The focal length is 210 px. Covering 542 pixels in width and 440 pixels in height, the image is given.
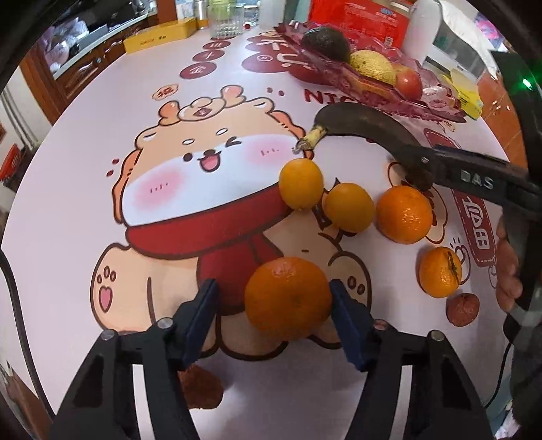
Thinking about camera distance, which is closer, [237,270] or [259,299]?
[259,299]

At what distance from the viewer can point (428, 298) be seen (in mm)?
127

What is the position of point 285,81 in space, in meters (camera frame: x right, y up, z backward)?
(0.019, 0.181, -0.229)

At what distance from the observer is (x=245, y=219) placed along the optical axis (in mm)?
144

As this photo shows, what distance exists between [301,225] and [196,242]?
7.3 centimetres

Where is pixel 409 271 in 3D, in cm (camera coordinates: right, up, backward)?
(11.0, -3.9, -13.6)

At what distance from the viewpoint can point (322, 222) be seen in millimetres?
147

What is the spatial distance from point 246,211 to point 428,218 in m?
0.132

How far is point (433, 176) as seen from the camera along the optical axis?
154 mm

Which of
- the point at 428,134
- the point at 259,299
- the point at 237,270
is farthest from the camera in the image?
the point at 428,134

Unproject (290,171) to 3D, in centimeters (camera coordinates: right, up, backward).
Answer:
(1.3, 3.2, -13.4)

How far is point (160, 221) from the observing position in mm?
138

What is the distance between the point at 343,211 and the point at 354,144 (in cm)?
9.8

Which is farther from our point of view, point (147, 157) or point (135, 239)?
point (147, 157)

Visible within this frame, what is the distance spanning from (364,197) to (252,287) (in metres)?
0.090

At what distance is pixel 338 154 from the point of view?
0.582 ft

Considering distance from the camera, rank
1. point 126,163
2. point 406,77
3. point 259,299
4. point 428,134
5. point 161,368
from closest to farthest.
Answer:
point 161,368 → point 259,299 → point 126,163 → point 406,77 → point 428,134

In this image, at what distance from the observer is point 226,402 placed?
0.092m

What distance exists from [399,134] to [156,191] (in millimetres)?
228

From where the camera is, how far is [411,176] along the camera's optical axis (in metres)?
0.172

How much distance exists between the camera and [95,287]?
11.2 centimetres

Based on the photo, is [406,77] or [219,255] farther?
[406,77]

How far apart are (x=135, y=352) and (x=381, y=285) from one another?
0.152 meters
